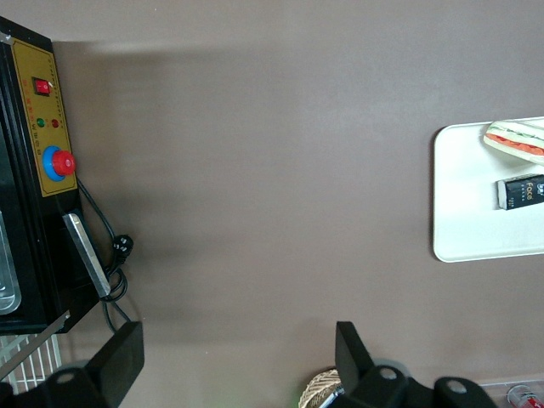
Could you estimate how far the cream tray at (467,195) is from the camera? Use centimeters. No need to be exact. 60 centimeters, roughly.
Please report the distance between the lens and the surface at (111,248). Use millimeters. I'd say 607 millimeters.
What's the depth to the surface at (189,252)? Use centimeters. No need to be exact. Roughly 61 centimeters from the viewpoint.
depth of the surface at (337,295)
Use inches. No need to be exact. Maybe 25 inches.
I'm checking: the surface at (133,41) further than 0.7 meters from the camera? no
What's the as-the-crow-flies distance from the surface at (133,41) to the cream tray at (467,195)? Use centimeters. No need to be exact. I'd say 64 centimeters.
